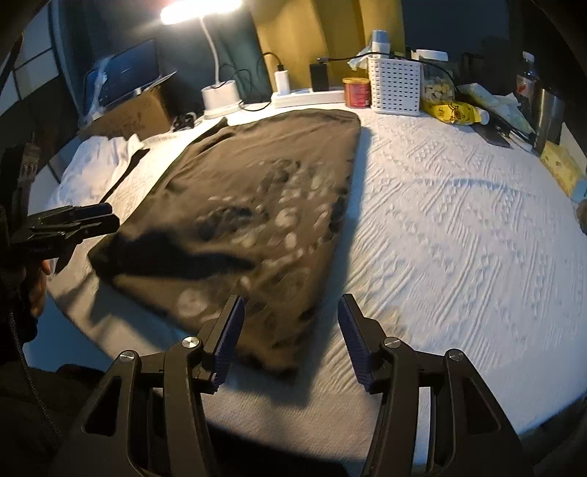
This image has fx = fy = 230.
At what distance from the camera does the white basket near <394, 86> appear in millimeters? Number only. 315
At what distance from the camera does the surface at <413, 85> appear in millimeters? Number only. 299
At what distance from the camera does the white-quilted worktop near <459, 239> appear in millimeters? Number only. 159
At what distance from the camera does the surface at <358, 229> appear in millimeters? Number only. 186
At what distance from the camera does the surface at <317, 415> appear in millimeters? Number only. 101
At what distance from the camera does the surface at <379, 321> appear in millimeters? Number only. 133
